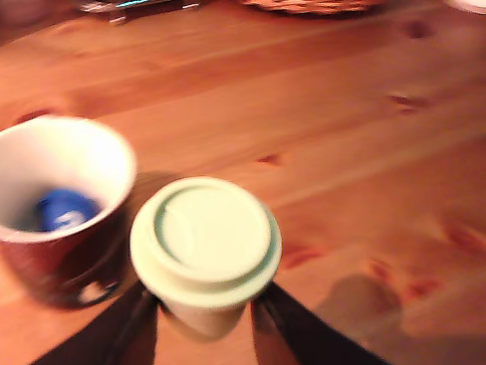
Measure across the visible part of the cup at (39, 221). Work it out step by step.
Real span ≈ 9.6 cm
Endpoints: (32, 294), (50, 116)
Span in pixels = sqrt((50 - 32)^2 + (294 - 116)^2) = 179 px
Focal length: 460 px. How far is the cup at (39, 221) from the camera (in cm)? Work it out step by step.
Distance from the camera = focal length * real span / span in pixels = 460 * 9.6 / 179 = 24.7 cm
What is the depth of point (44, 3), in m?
0.502
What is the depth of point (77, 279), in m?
0.232
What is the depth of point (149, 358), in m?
0.116
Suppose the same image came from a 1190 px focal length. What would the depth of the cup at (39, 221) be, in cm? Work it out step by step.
Distance from the camera = focal length * real span / span in pixels = 1190 * 9.6 / 179 = 63.8 cm
